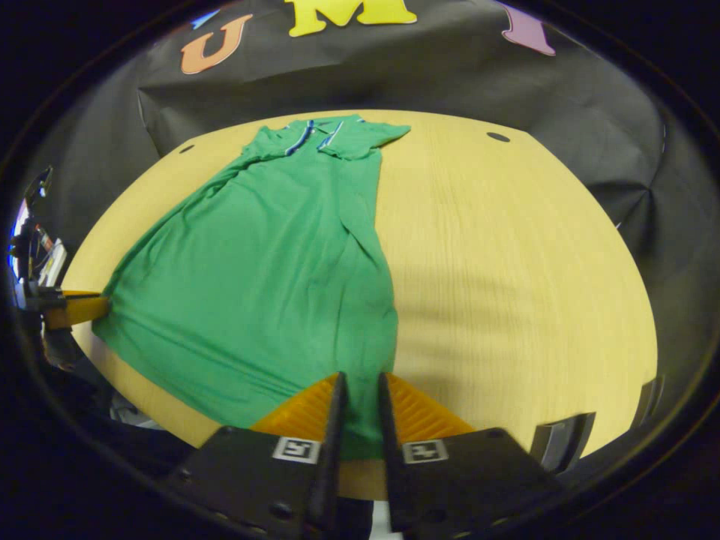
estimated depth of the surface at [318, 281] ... 18.9cm
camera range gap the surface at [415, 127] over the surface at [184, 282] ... 22.0cm
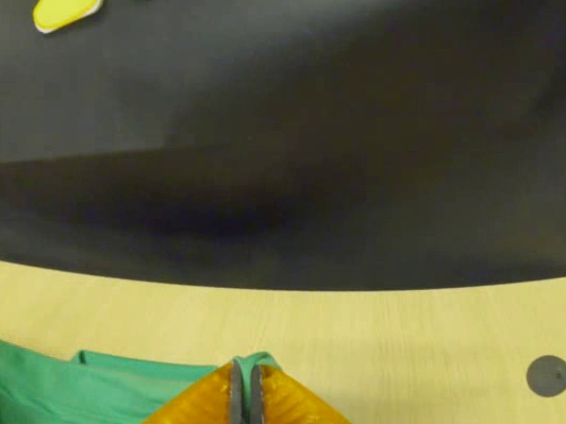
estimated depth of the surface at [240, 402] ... 9.9cm
